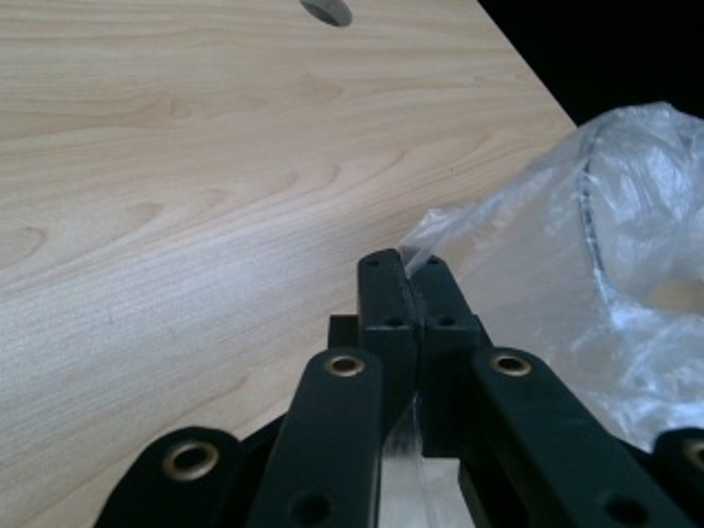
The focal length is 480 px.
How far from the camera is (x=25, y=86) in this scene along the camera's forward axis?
0.23 m

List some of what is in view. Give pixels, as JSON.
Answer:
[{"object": "plastic bag", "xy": [656, 251]}]

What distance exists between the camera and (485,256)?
0.513ft

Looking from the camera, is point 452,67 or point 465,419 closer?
point 465,419

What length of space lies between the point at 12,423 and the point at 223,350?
79 mm

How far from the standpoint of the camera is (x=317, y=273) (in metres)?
0.26

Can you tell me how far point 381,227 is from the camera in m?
0.30

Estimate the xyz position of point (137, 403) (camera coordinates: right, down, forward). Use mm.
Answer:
(-84, 55, 186)

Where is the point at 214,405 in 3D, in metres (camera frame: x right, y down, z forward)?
(-0.058, 0.060, 0.200)

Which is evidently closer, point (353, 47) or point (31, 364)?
point (31, 364)

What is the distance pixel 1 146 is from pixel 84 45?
8.3 cm

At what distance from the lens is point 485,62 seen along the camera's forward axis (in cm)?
48.6

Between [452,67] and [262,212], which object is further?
[452,67]

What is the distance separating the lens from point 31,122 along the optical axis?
0.22 m

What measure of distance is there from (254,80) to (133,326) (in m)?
0.18

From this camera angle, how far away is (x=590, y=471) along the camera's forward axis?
0.05 metres

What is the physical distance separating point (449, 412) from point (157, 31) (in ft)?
0.98

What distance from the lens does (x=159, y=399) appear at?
0.626 ft
